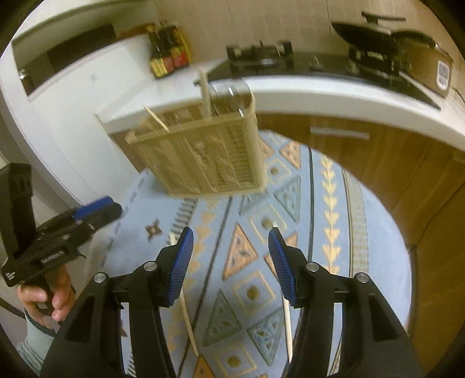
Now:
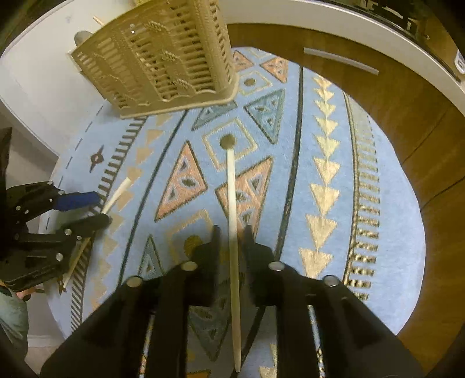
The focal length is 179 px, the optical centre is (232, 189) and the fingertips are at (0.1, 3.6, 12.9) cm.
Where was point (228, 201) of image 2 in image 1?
[273, 264]
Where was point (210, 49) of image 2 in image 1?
[254, 160]
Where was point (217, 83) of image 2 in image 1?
[255, 180]
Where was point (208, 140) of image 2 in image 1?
[253, 223]
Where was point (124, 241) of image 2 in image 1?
[197, 295]
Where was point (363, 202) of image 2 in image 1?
[356, 252]
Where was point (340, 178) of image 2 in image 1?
[340, 239]
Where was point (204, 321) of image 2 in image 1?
[263, 338]
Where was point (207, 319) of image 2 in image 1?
[265, 336]
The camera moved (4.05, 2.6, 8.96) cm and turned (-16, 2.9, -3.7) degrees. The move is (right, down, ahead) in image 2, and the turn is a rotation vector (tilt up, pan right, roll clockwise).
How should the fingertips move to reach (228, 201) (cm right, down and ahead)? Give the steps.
Same point in image 1: (273, 264)
Lens distortion: too large to triangulate
Depth by eye ≈ 14.7 cm
Right of the camera = (x - centre x) * depth / focal length = (228 - 232) * 14.7 / 179 = -0.3 cm
Down from the camera = (y - centre y) * depth / focal length = (201 - 189) * 14.7 / 179 = 1.0 cm
From the fingertips = (right, down, depth) - fingertips = (-0.3, 1.0, 14.7) - (0.1, 3.6, 12.9) = (-0.4, -2.6, 1.8) cm
If I closed now, would that point be between the fingertips? no
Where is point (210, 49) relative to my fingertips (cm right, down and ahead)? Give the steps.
Same point in image 1: (254, 160)
Lens distortion: too large to triangulate
Depth by eye ≈ 12.5 cm
Right of the camera ≈ -2.0 cm
Down from the camera ≈ -12.7 cm
From the fingertips = (right, down, depth) - fingertips = (-2.0, -12.7, 12.5) - (0.1, 3.6, 12.9) = (-2.1, -16.3, -0.4) cm
If I closed now, would that point be between the fingertips? no
